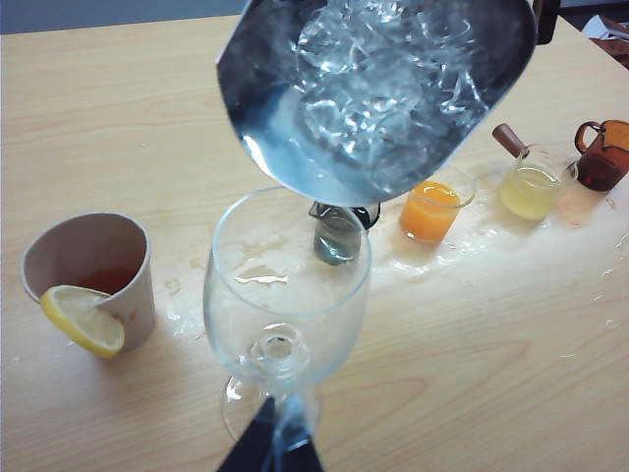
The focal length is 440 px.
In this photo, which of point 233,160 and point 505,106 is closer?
point 233,160

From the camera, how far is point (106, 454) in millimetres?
300

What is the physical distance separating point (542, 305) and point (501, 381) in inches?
3.67

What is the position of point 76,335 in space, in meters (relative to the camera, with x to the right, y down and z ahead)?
(-0.135, 0.054, 0.246)

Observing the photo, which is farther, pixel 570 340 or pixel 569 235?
pixel 569 235

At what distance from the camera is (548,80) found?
25.88 inches

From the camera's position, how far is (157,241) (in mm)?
409

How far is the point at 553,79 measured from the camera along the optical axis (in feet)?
2.163

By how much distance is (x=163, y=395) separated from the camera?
328 mm

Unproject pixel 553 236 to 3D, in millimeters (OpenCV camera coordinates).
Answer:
(243, -1, 472)

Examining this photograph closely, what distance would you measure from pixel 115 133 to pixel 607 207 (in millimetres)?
554

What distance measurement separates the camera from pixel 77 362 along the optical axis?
33.5 cm

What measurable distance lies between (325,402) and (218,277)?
20.0 centimetres

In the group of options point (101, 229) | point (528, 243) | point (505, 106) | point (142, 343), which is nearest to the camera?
point (101, 229)

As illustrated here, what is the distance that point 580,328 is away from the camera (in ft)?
1.333

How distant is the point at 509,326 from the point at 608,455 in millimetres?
118

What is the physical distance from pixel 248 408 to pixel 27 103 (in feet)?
1.387

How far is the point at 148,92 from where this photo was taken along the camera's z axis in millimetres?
533

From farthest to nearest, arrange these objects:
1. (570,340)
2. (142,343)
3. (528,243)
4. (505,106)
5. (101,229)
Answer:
(505,106)
(528,243)
(570,340)
(142,343)
(101,229)

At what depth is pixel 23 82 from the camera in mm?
518

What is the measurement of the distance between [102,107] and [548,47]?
0.663 metres

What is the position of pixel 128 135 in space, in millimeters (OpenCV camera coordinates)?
(-211, -111, 486)

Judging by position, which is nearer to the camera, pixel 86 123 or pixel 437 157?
pixel 437 157
